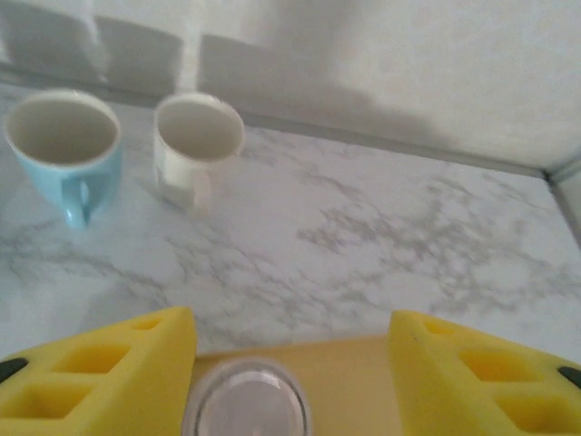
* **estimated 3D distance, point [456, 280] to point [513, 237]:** 0.173 m
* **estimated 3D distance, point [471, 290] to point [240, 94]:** 0.426 m
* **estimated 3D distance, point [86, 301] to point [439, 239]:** 0.458 m
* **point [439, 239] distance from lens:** 0.525 m
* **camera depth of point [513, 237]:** 0.586 m
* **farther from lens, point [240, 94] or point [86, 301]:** point [240, 94]
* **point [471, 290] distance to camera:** 0.498 m
